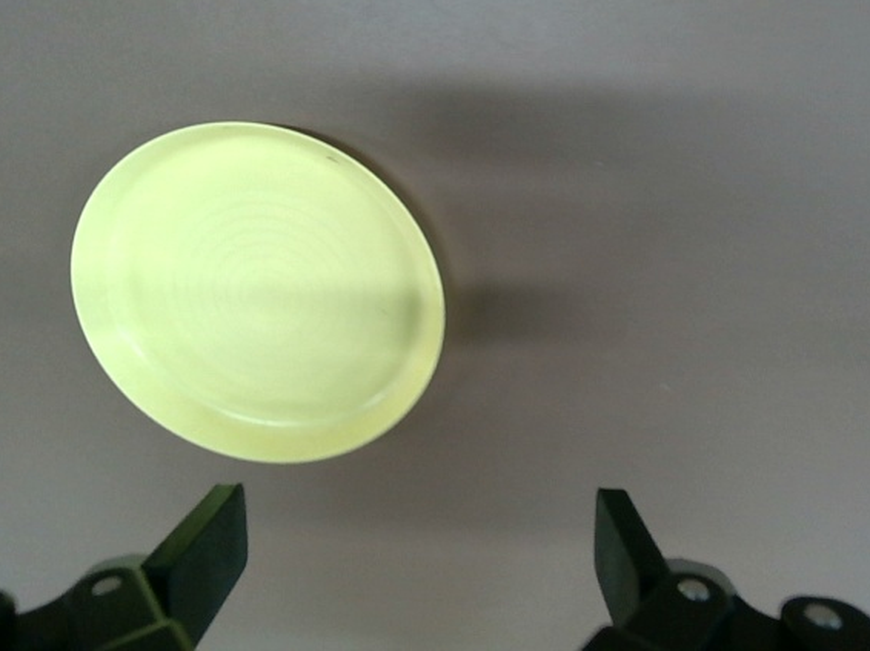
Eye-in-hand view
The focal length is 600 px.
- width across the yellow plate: 186mm
